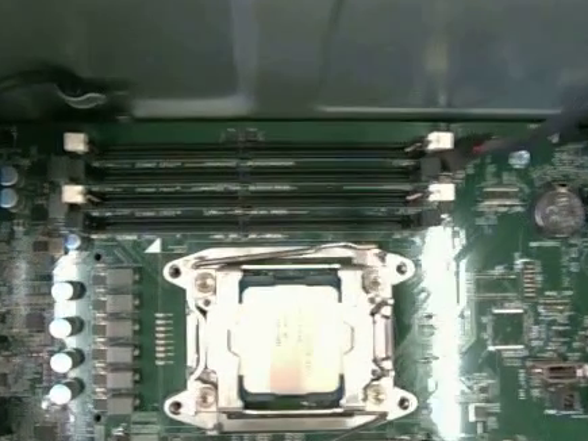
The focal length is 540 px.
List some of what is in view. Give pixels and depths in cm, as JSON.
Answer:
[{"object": "cpu cover", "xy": [206, 342], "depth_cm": 21.0}, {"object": "green circuit board", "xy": [514, 342], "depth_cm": 22.4}]

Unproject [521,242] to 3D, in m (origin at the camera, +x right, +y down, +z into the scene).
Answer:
(0.096, 0.010, 0.230)

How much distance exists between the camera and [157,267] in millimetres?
218

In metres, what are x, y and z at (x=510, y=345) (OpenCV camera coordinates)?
(0.091, 0.053, 0.224)

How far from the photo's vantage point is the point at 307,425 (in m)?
0.212

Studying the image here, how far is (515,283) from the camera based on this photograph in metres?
0.228

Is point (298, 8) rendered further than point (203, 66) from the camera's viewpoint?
No

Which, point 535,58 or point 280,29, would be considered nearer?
point 280,29

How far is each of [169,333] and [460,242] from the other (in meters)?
0.127

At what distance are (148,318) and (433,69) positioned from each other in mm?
143

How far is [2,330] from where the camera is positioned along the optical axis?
211 millimetres

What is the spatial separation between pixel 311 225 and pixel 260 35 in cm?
8.4

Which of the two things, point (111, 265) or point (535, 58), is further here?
point (111, 265)

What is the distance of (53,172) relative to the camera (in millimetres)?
216

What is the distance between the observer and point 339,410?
211 millimetres

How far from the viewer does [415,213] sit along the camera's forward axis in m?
0.222

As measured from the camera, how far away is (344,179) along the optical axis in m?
0.226

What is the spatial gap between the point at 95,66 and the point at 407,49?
0.104 m
